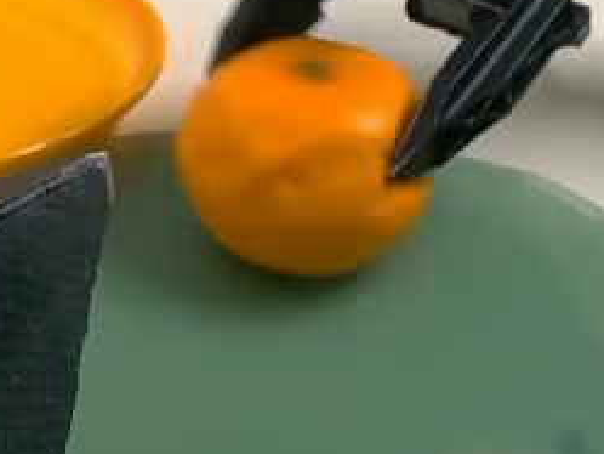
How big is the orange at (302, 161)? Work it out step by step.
True size: about 6.8 cm
Endpoints: (281, 42), (322, 274)
Apparent size = sqrt((322 - 281)^2 + (274 - 42)^2) = 236 px
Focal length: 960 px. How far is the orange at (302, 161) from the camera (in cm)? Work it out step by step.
Distance from the camera = focal length * true size / apparent size = 960 * 6.8 / 236 = 27.7 cm
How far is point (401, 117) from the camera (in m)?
0.271
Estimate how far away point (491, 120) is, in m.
0.269
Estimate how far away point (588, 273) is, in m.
0.294
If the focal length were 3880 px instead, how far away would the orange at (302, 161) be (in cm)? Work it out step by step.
Distance from the camera = focal length * true size / apparent size = 3880 * 6.8 / 236 = 111.8 cm
